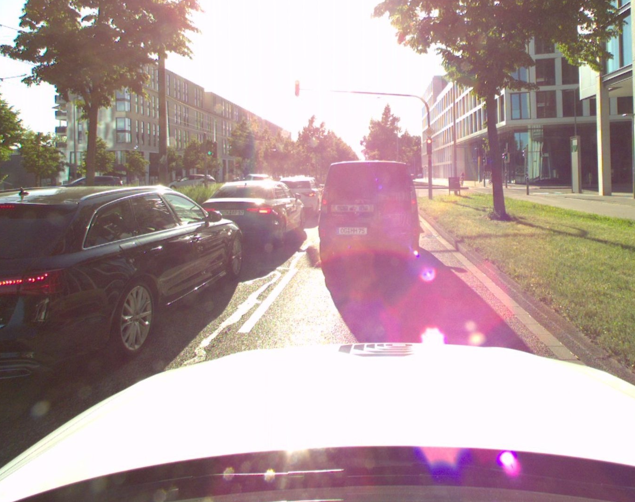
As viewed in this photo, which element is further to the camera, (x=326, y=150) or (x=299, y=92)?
(x=326, y=150)

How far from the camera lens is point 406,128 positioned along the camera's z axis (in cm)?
6655

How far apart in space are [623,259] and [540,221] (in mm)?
5867

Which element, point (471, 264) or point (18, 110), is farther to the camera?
point (18, 110)

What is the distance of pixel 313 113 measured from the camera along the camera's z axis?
67864mm

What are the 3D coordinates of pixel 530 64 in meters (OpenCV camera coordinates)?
(6.28, -5.32, 12.00)

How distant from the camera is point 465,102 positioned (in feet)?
214

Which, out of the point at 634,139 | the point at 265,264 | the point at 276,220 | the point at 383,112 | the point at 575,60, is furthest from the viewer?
the point at 383,112

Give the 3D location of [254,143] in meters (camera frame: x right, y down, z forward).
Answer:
(-9.23, -16.22, 69.19)

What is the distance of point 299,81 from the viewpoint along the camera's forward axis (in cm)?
2248

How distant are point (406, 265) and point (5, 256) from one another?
551 centimetres

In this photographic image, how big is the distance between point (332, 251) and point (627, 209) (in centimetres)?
1525

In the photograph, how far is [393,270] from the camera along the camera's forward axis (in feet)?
24.8

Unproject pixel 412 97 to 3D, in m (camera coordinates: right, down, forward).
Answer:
(5.01, -7.82, 22.23)

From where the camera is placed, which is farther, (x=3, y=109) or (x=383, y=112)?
(x=383, y=112)

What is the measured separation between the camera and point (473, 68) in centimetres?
1205

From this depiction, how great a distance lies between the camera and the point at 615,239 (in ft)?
28.3

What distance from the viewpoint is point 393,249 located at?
7.69m

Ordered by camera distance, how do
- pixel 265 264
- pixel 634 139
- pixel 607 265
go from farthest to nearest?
pixel 634 139, pixel 265 264, pixel 607 265

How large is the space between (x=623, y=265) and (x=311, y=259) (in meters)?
5.00

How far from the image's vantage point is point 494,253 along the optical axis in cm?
747

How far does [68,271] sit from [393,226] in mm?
5031

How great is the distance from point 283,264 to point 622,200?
69.3ft
